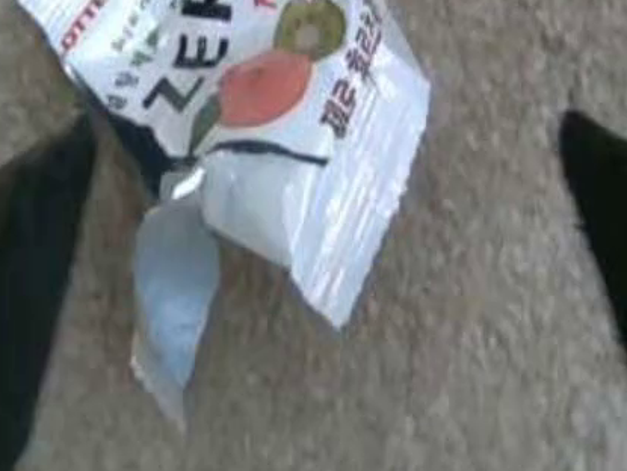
What is the depth value of the spot at pixel (121,104) in mm? Roughly is fine. Tell me briefly.

It's 132 mm away.

Estimate how far from the lens the spot at pixel (562,46) is. Answer in mm. Roughly is fine. Tell me briefly.

It's about 151 mm away.

The spot at pixel (150,109) is how far from the camera in mm? Roughly is fine. Tell me briefly.

The spot at pixel (150,109) sits about 131 mm away.

Taking depth into account, what's the distance between the spot at pixel (550,88) and the spot at pixel (117,195) in mm? Roughly is fine. Tell me briefly.

Roughly 89 mm.

Check whether the distance from the camera to the spot at pixel (553,6) is below 360 mm. True or false?

true

